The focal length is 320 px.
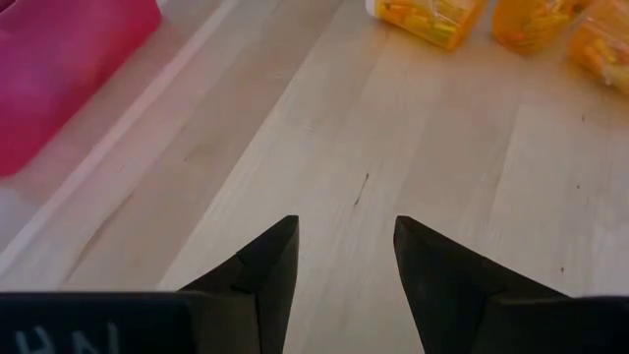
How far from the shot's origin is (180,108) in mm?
217

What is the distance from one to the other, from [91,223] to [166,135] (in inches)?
2.68

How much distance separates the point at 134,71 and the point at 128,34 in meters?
0.03

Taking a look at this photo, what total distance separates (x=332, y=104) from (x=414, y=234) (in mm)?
137

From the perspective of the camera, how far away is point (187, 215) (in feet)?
0.59

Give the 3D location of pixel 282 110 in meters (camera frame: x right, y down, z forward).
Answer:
(-0.023, -0.047, 0.210)

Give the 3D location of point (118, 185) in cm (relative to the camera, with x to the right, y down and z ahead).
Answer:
(-12.1, 0.2, 19.3)

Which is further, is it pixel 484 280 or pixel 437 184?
pixel 437 184

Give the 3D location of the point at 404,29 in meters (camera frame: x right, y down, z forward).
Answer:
(0.065, -0.114, 0.237)

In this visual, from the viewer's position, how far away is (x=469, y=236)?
164 millimetres

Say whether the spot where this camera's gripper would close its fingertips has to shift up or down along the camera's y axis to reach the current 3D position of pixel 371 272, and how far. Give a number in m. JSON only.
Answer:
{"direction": "down", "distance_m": 0.027}

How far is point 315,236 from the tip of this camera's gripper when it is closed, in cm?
6.2

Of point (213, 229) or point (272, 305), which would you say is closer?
point (272, 305)

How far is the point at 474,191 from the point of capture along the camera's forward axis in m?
0.17

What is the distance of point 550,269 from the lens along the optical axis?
0.505 feet

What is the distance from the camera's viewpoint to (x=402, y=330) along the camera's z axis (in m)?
0.15

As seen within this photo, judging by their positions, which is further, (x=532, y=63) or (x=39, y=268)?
(x=532, y=63)

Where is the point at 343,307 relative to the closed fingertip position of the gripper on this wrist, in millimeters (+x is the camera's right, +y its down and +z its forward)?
(3, 42, 44)

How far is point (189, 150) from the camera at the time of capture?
0.658ft

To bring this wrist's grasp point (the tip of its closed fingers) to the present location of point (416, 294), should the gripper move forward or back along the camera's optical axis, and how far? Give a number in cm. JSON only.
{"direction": "back", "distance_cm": 2.0}

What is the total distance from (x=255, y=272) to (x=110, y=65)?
0.24m

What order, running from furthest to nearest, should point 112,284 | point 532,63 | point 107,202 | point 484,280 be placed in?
point 532,63
point 107,202
point 112,284
point 484,280

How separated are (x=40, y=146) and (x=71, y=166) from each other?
0.090 ft

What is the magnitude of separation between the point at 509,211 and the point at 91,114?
27.2cm

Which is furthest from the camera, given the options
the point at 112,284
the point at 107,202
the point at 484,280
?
the point at 107,202

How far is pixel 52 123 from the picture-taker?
0.21m

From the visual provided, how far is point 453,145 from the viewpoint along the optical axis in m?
0.19
